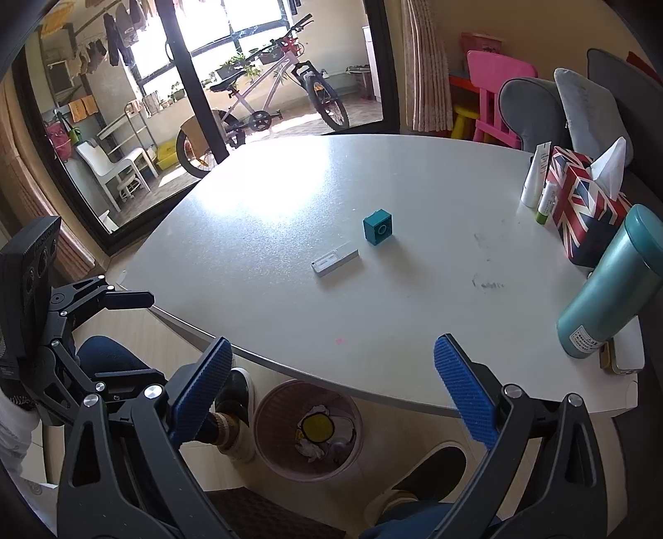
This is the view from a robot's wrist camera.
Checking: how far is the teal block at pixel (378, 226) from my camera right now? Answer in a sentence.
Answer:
The depth of the teal block at pixel (378, 226) is 299 millimetres.
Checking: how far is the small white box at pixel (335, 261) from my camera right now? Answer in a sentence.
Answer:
The depth of the small white box at pixel (335, 261) is 299 millimetres.
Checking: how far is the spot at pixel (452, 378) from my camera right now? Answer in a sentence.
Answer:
The depth of the spot at pixel (452, 378) is 91 millimetres.
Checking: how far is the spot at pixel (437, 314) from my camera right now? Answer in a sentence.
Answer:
The depth of the spot at pixel (437, 314) is 239 millimetres.
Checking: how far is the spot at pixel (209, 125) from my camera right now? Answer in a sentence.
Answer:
The depth of the spot at pixel (209, 125) is 1117 millimetres.
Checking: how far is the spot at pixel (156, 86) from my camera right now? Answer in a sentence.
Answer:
The depth of the spot at pixel (156, 86) is 1825 millimetres.
